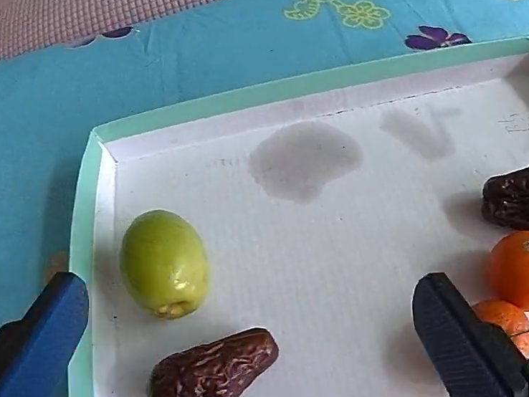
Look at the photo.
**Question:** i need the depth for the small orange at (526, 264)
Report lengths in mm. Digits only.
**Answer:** 147

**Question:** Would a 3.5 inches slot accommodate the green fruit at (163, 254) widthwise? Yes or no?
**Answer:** yes

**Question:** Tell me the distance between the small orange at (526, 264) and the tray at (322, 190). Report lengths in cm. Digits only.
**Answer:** 10.8

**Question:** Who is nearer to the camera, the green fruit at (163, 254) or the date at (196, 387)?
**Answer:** date

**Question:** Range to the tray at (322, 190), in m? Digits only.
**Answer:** 0.221

